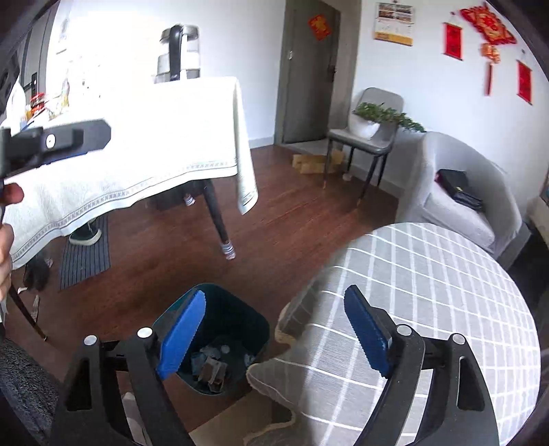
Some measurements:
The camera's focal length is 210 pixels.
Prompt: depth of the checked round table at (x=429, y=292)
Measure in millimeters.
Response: roughly 208 mm

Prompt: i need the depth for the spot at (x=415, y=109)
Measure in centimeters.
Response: roughly 109.5 cm

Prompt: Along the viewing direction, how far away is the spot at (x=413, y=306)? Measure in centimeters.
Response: roughly 19.3 cm

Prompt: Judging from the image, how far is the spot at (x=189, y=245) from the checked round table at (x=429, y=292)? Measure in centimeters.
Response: roughly 97.7 cm

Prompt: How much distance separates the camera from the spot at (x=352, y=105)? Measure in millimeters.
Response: roughly 1465 mm

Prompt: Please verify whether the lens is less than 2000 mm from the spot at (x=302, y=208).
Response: yes

